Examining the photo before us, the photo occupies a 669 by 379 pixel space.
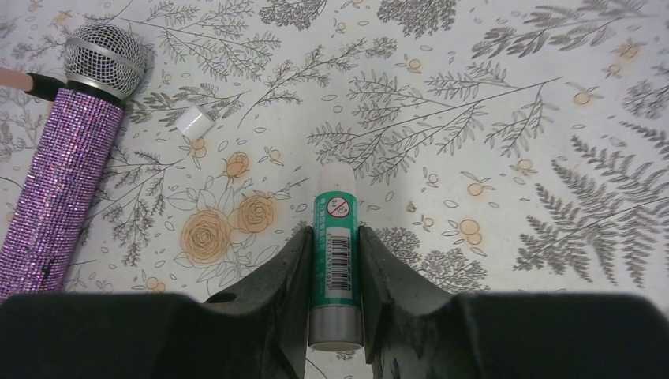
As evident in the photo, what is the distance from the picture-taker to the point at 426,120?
0.750 ft

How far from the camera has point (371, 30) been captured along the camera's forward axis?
0.819ft

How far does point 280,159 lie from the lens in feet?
0.80

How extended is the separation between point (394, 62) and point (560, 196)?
0.14 metres

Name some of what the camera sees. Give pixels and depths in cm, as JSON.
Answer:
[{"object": "green glue stick", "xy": [336, 264], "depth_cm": 12.6}, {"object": "purple microphone", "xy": [59, 169], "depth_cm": 23.3}]

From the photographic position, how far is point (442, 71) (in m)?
0.23

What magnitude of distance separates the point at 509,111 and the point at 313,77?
0.14 meters

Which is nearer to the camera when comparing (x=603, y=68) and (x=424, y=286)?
(x=424, y=286)

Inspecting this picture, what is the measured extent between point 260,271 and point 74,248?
248 mm

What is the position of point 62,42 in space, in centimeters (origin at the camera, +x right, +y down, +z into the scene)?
(-25.0, -13.7, 30.7)

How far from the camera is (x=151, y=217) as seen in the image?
0.25 m

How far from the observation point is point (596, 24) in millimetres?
219

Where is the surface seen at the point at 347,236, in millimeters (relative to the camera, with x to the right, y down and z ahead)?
(4, 17, 135)

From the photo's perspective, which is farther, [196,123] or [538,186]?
[196,123]

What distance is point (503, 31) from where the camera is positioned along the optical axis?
0.23 m

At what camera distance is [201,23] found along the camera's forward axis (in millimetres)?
280

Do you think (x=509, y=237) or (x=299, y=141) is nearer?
(x=509, y=237)

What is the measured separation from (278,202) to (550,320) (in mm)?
214
